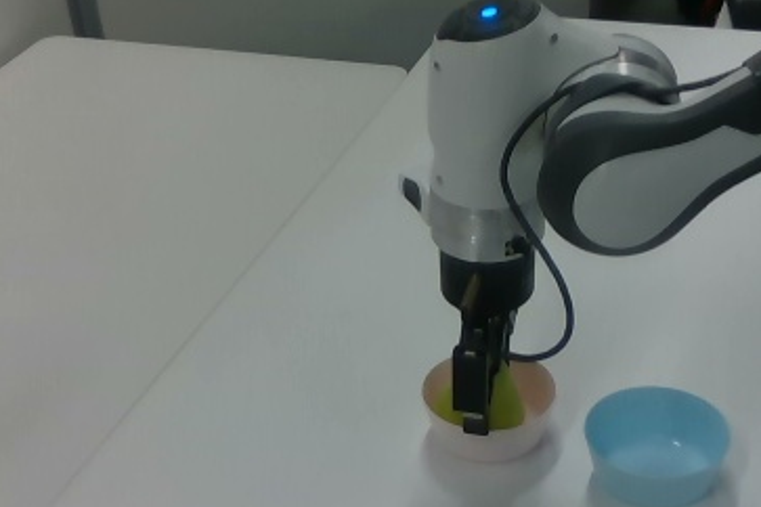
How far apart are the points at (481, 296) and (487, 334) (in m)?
0.035
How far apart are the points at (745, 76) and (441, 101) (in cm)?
20.3
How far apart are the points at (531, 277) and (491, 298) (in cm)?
3.9
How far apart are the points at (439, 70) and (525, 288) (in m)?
0.195
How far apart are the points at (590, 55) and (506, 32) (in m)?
0.063
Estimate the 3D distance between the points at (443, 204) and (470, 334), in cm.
11.7
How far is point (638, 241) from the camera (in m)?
0.816
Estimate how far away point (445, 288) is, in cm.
98.4
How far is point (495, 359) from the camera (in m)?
1.008
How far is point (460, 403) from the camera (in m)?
1.000
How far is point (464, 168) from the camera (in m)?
0.895
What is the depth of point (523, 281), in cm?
96.9
